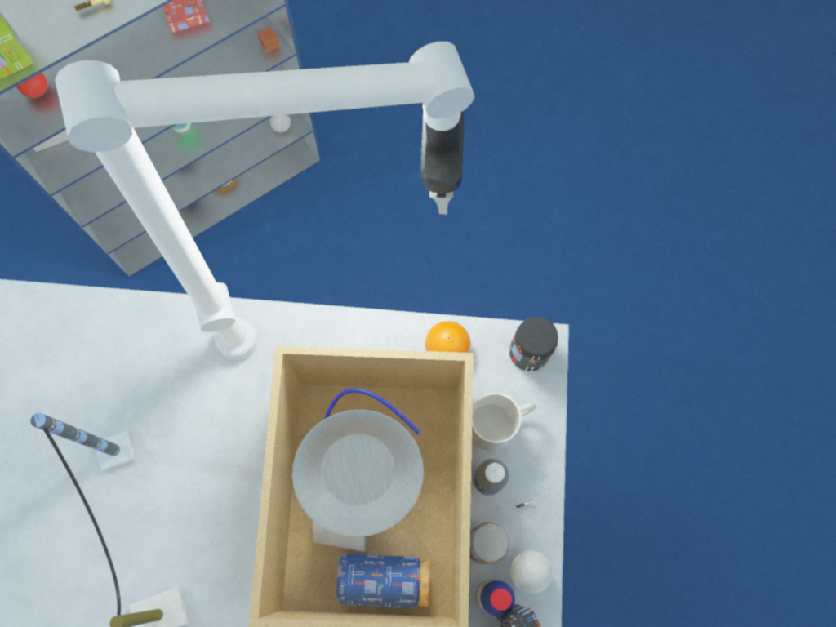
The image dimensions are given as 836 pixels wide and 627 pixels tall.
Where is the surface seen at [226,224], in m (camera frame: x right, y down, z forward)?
(-0.564, -0.261, 2.376)

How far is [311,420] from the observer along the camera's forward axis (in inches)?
55.39

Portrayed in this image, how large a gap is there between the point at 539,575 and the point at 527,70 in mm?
1741

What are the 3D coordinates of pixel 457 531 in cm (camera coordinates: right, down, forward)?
(6.1, 33.4, 123.6)

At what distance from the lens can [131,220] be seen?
217.6 cm

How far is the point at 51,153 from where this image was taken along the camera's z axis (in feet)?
6.035

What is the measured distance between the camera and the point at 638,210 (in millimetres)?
2404

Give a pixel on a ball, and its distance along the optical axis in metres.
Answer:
[531, 571], 1.275 metres

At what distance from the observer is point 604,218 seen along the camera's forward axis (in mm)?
2395

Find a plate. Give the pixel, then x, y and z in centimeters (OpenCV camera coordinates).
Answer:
(357, 473), at (-9.2, 24.5, 124.1)

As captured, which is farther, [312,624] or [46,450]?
[46,450]

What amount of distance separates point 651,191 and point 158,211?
6.020 feet

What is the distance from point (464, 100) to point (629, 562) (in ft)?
5.230

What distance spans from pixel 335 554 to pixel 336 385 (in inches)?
11.27

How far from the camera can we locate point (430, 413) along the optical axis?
141.3 cm

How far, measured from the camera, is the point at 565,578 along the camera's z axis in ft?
6.854

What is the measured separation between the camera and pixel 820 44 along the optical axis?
2.584 metres

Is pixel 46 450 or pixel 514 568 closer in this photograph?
pixel 514 568

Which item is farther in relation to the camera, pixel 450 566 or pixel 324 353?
pixel 450 566
